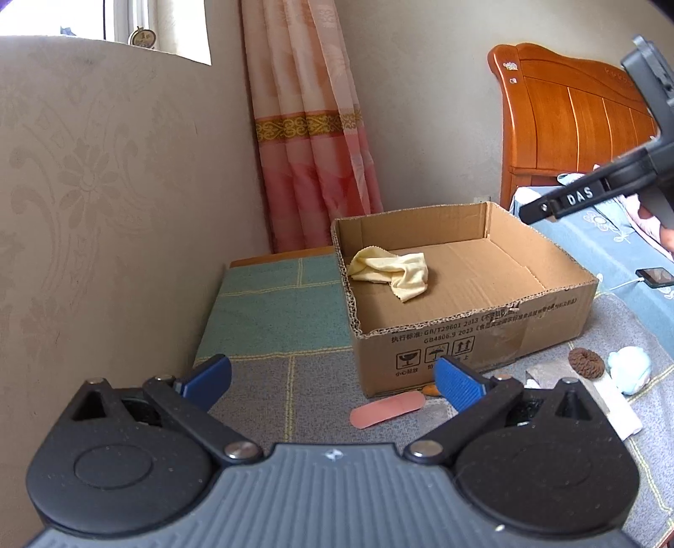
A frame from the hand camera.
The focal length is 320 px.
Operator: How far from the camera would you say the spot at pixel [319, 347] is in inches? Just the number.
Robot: 12.9
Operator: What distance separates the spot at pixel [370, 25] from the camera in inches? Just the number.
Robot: 35.4
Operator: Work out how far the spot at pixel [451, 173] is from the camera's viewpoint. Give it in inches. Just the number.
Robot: 48.0
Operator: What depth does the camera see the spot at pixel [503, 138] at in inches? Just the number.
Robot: 41.0
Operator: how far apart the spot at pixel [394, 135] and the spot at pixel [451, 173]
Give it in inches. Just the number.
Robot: 11.8
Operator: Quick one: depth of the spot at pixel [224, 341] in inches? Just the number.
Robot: 13.8
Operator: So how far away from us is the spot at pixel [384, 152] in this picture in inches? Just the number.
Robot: 46.0
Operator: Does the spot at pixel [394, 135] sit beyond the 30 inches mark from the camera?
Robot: yes
